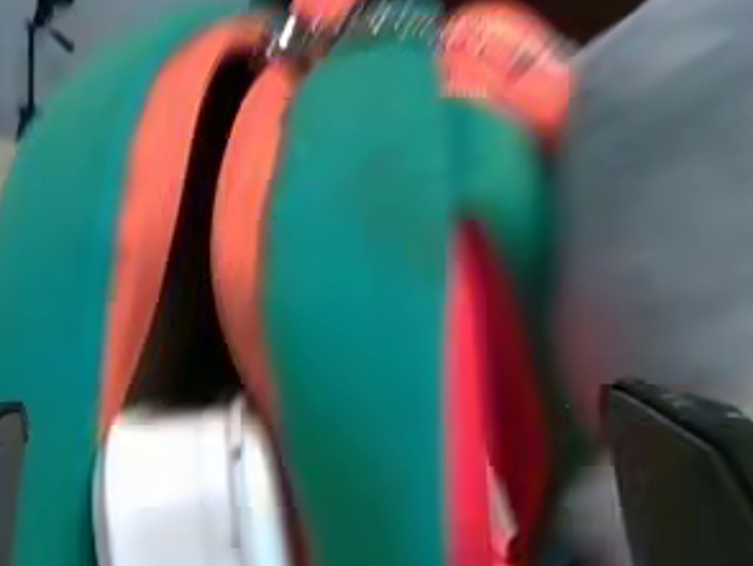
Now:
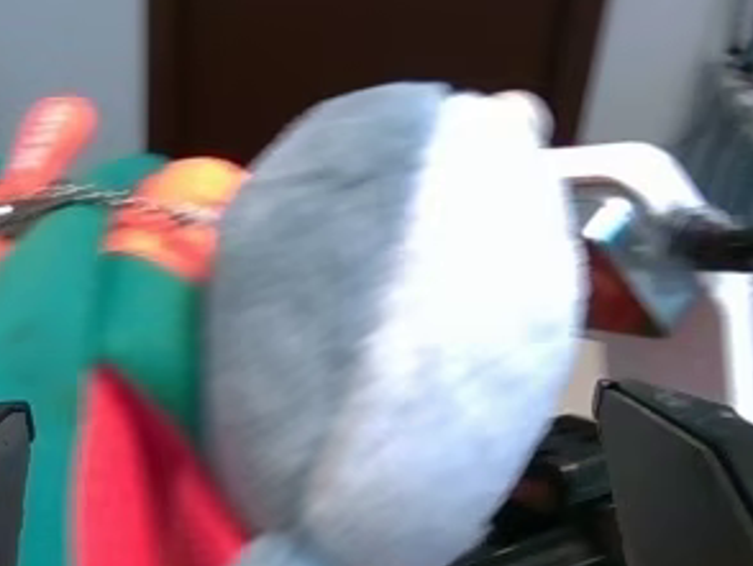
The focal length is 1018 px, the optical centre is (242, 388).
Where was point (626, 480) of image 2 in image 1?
on the gripper
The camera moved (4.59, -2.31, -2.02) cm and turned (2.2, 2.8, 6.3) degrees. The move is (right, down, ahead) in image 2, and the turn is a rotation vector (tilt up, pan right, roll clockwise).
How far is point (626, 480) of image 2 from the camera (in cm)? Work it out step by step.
Match in image 1: it moves with the camera, so can't triangulate
Estimated depth ≈ 11.4 cm
